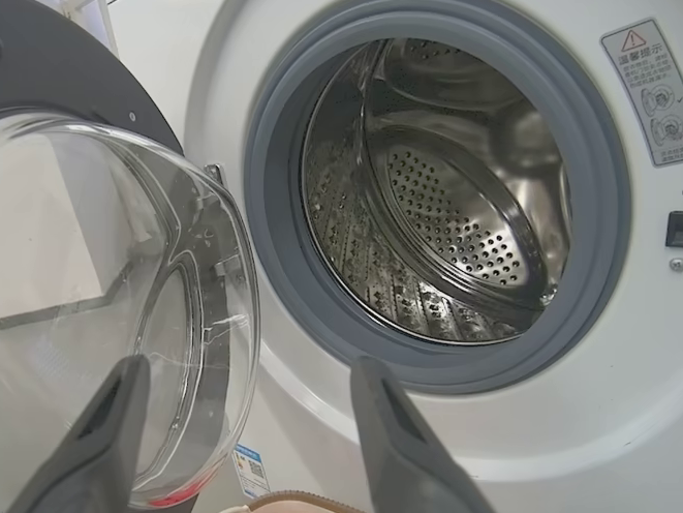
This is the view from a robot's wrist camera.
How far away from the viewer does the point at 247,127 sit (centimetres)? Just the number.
47.1
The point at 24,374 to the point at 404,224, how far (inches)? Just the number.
23.3
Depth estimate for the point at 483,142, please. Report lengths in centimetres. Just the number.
69.5
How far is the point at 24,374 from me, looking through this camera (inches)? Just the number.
9.5
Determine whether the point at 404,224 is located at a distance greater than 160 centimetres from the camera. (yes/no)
No.
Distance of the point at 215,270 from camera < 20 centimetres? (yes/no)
No.
